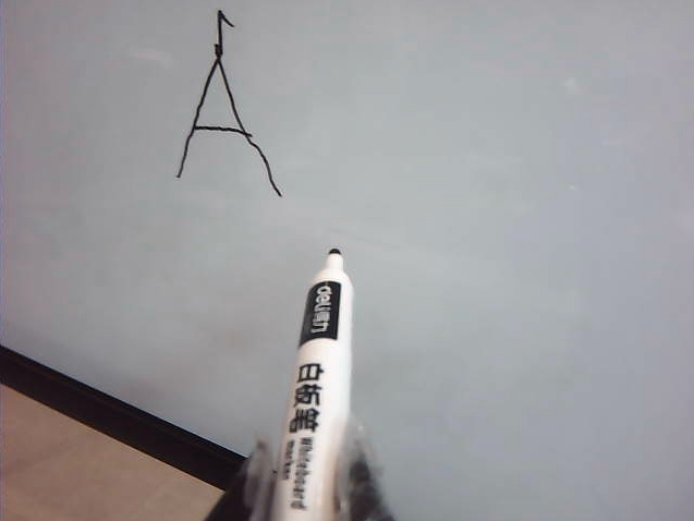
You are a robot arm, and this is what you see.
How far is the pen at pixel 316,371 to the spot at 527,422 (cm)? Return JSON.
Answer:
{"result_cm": 26.3}
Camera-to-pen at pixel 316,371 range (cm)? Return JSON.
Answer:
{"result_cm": 10.7}
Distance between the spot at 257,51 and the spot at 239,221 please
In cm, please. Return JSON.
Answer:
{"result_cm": 11.7}
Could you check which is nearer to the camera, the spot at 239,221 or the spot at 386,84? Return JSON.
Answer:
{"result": "spot at 386,84"}
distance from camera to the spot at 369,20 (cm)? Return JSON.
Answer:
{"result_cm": 29.4}
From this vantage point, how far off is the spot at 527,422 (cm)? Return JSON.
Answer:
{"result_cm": 32.4}
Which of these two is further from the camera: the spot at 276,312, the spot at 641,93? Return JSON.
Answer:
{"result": "spot at 276,312"}
